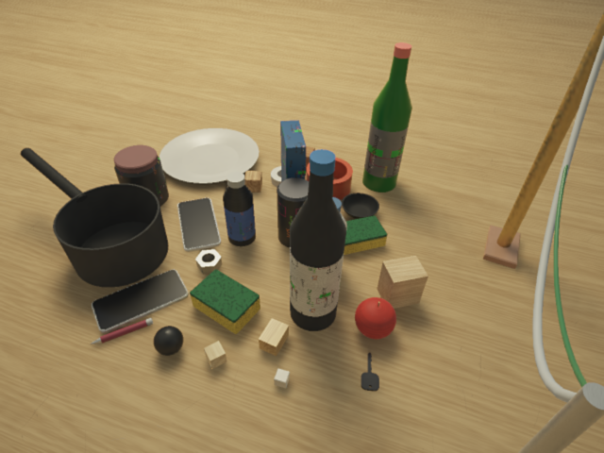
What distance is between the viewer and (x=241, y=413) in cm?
57.3

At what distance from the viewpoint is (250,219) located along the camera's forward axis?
770 millimetres

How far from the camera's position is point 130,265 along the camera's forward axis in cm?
70.7

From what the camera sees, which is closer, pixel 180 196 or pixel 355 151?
pixel 180 196

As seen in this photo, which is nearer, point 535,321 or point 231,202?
point 535,321

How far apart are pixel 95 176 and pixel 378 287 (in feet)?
2.209

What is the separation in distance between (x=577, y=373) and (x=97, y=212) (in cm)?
77.5

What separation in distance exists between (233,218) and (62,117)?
70.7 cm

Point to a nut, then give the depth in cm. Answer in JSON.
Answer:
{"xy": [207, 258], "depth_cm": 76.9}

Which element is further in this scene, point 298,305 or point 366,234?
point 366,234

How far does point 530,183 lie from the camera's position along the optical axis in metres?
0.695

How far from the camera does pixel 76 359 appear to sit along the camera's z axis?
62.8cm

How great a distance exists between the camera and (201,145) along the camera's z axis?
1.048 meters

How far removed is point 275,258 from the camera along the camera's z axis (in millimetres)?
783

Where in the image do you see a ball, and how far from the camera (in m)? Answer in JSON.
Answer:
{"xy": [168, 341], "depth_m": 0.609}

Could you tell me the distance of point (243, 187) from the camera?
732 millimetres

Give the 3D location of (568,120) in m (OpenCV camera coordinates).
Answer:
(0.384, -0.153, 0.613)

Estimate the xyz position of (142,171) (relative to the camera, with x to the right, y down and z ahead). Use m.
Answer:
(-0.301, -0.105, 0.807)

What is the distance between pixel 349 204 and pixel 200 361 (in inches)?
17.15
